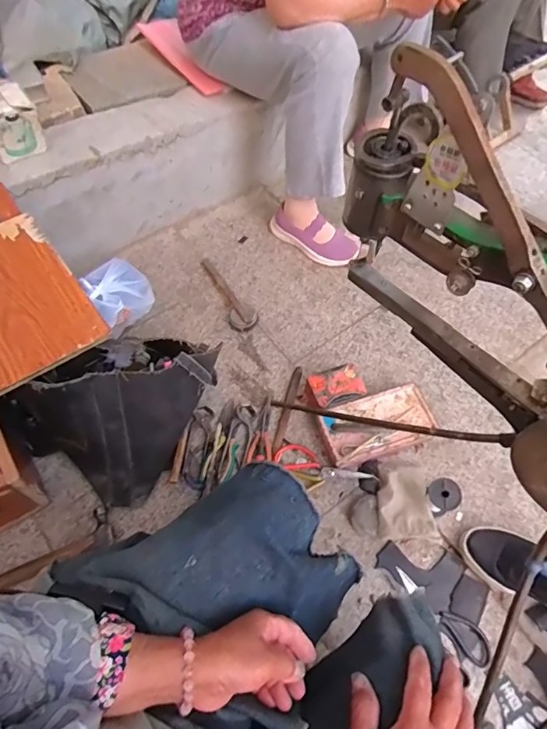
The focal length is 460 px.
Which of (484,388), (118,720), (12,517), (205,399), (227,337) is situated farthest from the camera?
(227,337)

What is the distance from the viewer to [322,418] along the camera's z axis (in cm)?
95.8

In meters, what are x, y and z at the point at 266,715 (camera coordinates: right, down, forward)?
(-0.007, 0.326, 0.425)

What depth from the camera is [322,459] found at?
0.96 metres

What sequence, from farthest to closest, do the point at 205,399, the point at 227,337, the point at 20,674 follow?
the point at 227,337 > the point at 205,399 > the point at 20,674

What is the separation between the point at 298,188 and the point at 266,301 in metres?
0.29

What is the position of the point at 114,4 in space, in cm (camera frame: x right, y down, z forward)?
(-44.2, -100.4, 127.4)

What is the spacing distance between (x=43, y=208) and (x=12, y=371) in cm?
53.1

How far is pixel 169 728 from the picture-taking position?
378 millimetres

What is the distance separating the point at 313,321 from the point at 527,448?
0.73 m

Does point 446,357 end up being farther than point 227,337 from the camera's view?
No

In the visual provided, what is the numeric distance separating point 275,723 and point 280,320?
2.825 feet

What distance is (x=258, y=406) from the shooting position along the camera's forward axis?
102.6 cm

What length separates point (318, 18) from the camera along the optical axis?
879mm

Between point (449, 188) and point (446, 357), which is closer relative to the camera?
point (449, 188)

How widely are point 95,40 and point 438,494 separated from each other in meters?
1.48

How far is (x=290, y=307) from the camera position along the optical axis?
118.5 cm

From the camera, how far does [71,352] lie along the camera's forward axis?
0.78 meters

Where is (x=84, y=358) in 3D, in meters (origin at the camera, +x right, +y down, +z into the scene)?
(-0.411, -0.013, 0.996)

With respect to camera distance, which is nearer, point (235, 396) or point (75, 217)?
point (235, 396)

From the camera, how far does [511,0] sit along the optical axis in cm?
115.4

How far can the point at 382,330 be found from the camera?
1.14 m

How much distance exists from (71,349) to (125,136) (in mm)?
602
